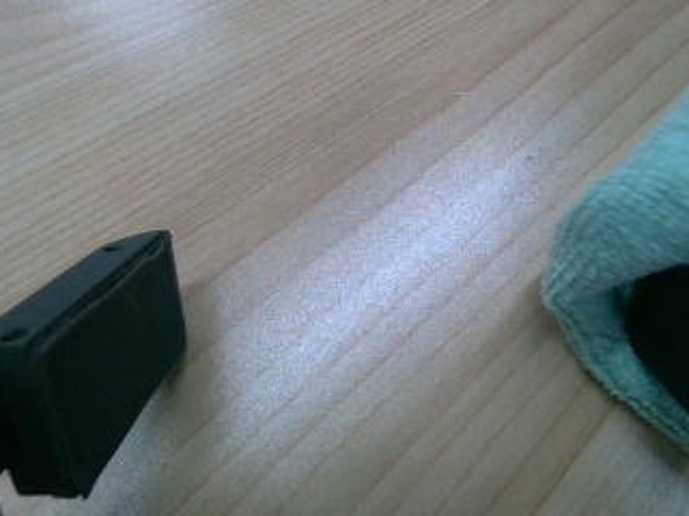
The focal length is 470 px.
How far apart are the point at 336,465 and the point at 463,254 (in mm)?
51

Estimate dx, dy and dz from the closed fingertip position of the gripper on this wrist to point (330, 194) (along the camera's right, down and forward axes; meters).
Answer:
(-0.015, -0.010, 0.004)

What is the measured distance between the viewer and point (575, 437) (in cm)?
8.8

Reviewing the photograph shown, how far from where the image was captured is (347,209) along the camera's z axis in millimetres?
109

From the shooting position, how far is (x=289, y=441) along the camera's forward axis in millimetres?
90

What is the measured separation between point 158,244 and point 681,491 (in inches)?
4.17

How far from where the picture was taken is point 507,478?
8.6 cm

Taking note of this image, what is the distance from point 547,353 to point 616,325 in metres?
0.015

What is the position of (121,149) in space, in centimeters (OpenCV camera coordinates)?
(-5.4, -2.7, 11.8)

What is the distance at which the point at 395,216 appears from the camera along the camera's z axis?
0.108 metres

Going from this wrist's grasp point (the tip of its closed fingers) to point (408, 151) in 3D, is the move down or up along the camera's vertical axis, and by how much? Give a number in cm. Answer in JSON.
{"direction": "up", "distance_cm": 2.2}

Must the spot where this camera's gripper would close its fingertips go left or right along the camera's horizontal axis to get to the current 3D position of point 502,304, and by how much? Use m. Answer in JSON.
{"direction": "right", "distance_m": 0.022}

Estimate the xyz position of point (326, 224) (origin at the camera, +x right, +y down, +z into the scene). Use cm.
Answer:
(-0.4, -0.8, 10.8)

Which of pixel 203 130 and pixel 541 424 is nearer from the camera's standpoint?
pixel 541 424

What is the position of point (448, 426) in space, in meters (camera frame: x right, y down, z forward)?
(0.020, 0.033, 0.090)

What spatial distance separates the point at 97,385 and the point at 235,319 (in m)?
0.036

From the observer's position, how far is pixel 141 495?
3.44 inches

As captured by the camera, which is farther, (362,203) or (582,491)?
(362,203)

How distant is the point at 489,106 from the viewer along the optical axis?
120mm

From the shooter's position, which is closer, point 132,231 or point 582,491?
point 582,491

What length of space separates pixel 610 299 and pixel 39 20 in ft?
0.534

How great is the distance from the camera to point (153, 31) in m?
0.134

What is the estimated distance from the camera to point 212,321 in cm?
10.0

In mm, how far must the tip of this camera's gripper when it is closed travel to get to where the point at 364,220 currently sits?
8

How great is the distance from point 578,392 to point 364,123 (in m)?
0.079
